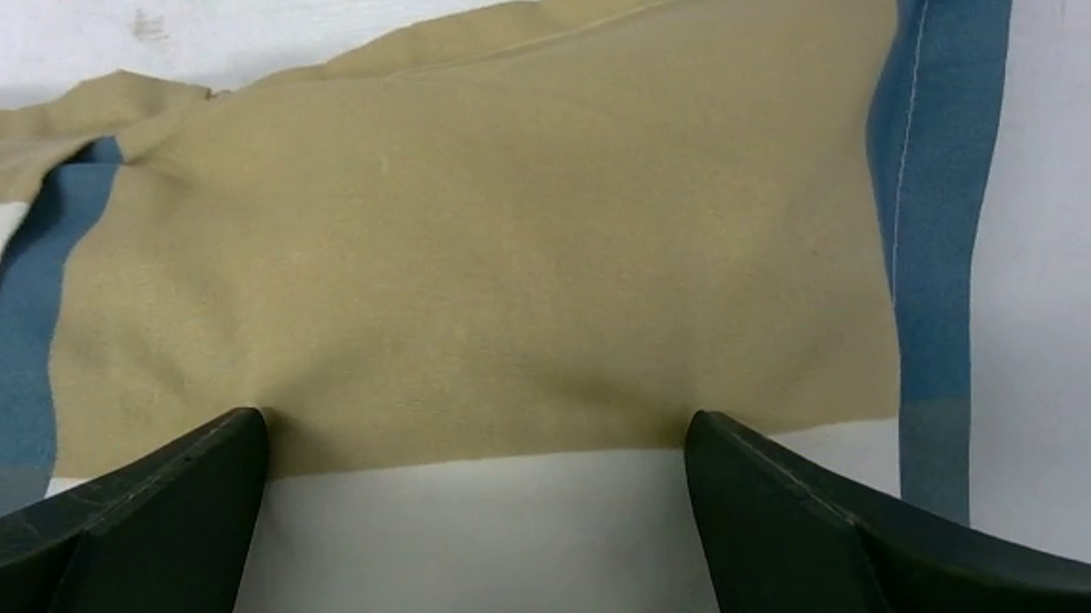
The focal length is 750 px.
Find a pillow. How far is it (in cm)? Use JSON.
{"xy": [654, 195], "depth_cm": 14.6}
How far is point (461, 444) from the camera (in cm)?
13.8
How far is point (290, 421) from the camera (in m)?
0.14
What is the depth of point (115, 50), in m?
0.33
